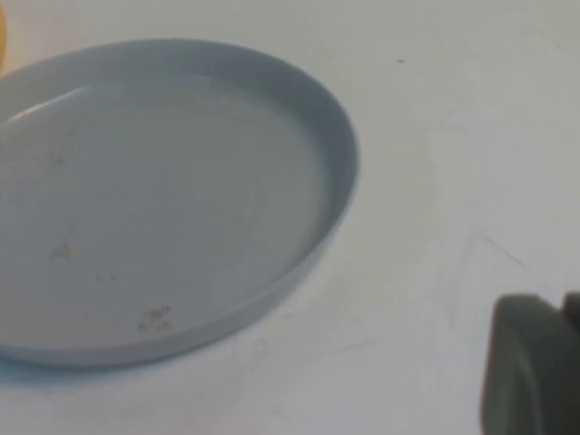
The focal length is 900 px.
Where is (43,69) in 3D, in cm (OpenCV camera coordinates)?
(-11.4, -6.9, 41.0)

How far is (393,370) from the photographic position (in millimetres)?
291

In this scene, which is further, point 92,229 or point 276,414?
point 92,229

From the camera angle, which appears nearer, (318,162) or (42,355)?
(42,355)

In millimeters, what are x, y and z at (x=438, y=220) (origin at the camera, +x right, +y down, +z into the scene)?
(55, 1, 343)

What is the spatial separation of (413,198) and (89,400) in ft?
0.477

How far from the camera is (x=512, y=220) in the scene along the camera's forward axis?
0.341 metres

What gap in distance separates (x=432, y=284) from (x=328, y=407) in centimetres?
6.3

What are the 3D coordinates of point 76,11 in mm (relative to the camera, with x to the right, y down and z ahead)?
(-118, -114, 488)

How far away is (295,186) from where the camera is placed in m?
0.356

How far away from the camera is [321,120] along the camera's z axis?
37.8 cm

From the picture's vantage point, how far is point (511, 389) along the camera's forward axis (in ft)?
0.369

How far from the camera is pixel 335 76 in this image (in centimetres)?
42.1

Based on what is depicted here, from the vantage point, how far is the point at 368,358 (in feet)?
0.968

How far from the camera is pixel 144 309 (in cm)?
31.2

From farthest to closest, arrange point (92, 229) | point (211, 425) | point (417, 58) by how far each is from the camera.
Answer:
point (417, 58)
point (92, 229)
point (211, 425)

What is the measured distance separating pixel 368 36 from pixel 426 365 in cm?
20.6

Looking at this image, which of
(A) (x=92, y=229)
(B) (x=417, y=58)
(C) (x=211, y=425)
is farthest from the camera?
(B) (x=417, y=58)

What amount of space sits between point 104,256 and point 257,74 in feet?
0.381

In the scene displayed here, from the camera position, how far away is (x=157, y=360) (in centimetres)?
30.0

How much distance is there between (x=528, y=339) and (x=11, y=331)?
23.9 cm

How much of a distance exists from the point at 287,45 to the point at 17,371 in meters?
0.221

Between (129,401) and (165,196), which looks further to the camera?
(165,196)
